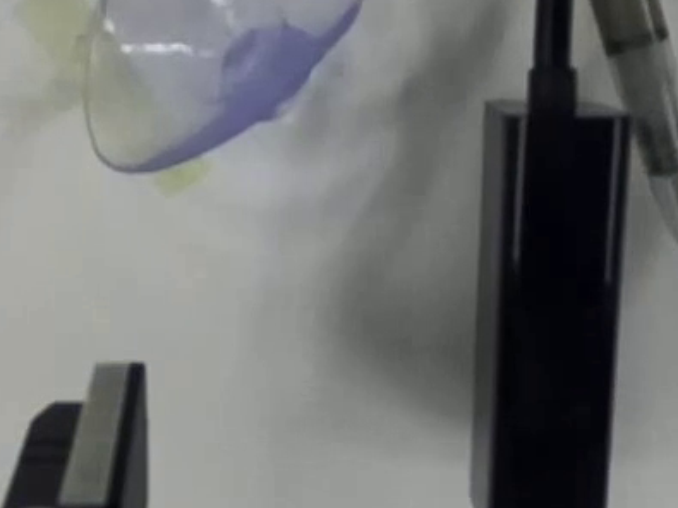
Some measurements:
distance camera the point at [397, 316]
Answer in centimeters. Answer in JSON. Answer: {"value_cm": 18.7}
distance camera the black block at pixel [551, 333]
Answer in centimeters. Answer in JSON. Answer: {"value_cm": 15.6}
distance camera the point at [414, 160]
Answer in centimeters. Answer in JSON. Answer: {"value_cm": 17.8}
distance camera the point at [162, 397]
Answer in centimeters. Answer in JSON. Answer: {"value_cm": 19.1}
